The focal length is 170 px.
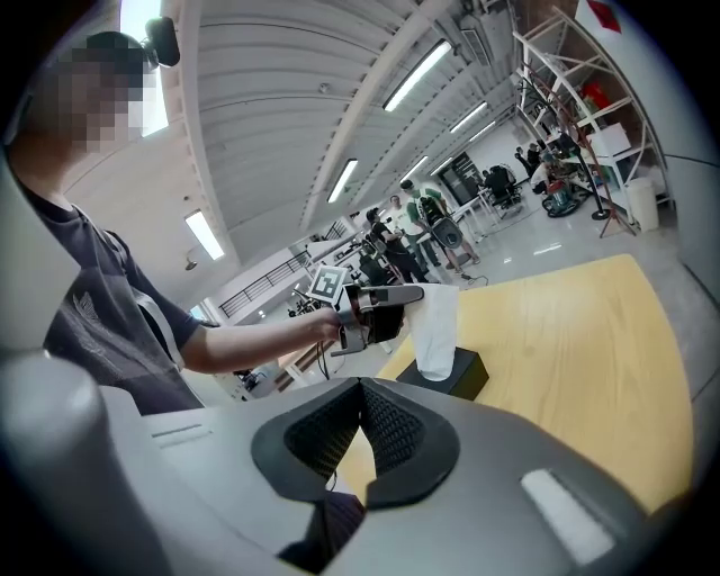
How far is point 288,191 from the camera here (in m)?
2.689

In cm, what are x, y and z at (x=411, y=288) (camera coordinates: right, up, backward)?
(8.2, 0.4, -26.9)

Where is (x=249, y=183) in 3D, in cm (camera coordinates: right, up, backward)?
(-154.0, 148.4, -189.3)

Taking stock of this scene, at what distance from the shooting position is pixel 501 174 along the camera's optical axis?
301.0cm

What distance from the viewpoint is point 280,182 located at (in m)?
2.334

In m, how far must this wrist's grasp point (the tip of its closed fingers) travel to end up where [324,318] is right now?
0.196

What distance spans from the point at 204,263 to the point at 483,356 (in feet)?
12.698

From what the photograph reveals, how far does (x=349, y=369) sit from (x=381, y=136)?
167.39 inches

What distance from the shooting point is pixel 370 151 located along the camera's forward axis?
9.960 feet

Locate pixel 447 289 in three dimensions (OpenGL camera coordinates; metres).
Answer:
(0.136, 0.002, -0.252)

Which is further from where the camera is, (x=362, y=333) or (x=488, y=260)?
(x=488, y=260)

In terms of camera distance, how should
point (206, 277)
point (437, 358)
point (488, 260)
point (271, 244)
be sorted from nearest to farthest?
point (437, 358), point (488, 260), point (206, 277), point (271, 244)

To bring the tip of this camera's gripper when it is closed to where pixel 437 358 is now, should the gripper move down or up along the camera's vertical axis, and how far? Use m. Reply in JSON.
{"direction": "down", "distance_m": 0.056}

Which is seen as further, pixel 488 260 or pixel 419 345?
pixel 488 260

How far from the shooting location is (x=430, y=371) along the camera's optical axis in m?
0.255

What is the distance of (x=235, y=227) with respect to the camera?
2.433m

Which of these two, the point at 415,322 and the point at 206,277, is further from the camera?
the point at 206,277

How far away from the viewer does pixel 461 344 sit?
36.0 cm

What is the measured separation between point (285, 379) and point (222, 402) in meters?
1.446

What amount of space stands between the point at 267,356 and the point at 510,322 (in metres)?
0.513

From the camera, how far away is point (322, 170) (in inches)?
105.78

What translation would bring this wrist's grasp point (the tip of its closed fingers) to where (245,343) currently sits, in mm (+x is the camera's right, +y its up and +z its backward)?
(-210, -47, -174)

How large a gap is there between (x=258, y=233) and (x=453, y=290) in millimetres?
3849

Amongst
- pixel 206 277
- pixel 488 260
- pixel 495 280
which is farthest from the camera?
pixel 206 277

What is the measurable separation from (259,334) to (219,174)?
2.330 m

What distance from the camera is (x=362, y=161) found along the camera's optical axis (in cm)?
323.6

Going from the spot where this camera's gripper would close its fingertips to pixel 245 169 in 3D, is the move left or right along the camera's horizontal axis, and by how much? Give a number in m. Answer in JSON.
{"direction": "left", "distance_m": 1.433}
